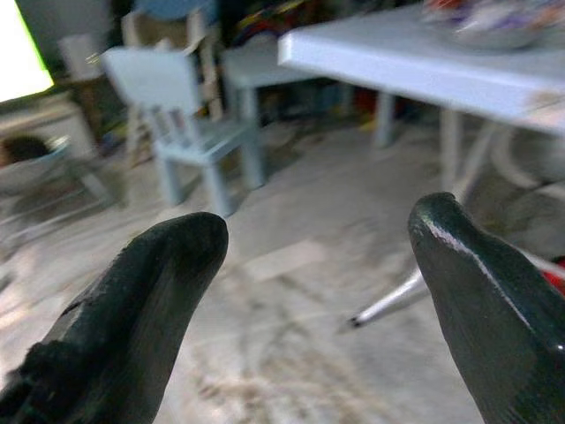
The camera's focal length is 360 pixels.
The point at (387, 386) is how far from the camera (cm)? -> about 84.5 cm
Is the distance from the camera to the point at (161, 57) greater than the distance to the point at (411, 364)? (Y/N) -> Y
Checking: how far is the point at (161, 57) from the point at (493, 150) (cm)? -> about 92.0 cm
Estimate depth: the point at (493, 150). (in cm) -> about 84.8 cm
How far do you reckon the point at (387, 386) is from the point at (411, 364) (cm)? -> about 8.6 cm
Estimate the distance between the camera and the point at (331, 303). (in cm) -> about 103.0 cm
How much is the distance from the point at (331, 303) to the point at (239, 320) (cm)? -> about 26.4 cm
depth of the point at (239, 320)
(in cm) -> about 100.7 cm
